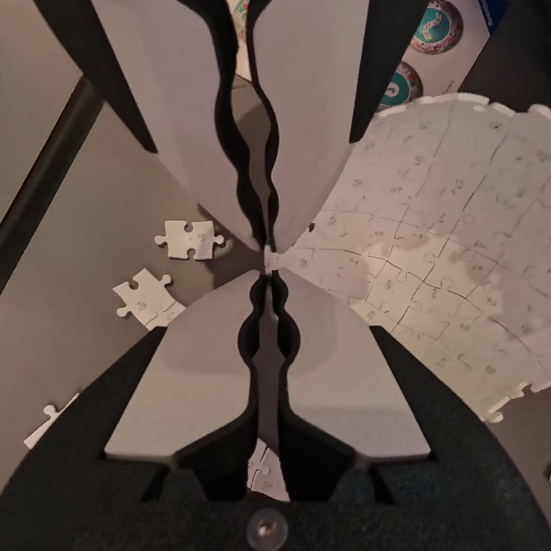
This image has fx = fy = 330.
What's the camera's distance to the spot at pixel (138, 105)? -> 9.6 centimeters
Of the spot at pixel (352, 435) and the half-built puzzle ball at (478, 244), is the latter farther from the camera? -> yes
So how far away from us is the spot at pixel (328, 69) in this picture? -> 8.6 centimeters
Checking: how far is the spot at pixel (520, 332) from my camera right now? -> 15.1 centimeters
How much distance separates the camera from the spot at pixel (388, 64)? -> 8.4 centimeters
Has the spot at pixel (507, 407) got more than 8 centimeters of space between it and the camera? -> yes
